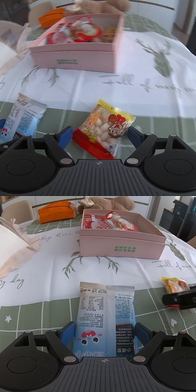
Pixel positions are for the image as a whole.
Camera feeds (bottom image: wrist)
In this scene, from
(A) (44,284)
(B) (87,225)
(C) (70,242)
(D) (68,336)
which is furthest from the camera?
(C) (70,242)

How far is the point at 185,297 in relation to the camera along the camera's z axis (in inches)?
4.88

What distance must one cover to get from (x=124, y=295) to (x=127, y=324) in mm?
46

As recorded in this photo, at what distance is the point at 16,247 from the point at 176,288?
1.230 feet

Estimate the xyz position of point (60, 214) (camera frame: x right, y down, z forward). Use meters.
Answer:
(-0.156, -0.321, 0.378)

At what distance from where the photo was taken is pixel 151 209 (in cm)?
222.4

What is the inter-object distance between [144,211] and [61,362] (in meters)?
1.549

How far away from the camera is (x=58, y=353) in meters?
0.064

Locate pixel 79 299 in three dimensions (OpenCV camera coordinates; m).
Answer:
(-0.027, 0.008, 0.171)

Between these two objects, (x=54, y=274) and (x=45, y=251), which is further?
(x=45, y=251)

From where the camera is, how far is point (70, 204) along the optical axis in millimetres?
368

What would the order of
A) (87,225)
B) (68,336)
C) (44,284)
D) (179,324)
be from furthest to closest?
(87,225)
(44,284)
(179,324)
(68,336)

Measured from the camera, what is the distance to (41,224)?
39.1 cm

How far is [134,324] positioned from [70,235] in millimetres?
301

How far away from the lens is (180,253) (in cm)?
30.5

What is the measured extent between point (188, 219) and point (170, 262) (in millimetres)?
2249

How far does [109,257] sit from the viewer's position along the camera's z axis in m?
0.253

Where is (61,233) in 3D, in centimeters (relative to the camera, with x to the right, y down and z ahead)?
(-11.9, -19.1, 32.6)

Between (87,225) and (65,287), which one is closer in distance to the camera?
(65,287)

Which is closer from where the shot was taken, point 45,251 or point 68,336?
point 68,336

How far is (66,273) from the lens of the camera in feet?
0.725

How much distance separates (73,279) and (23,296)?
0.100 m

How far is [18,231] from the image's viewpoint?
1.037 feet
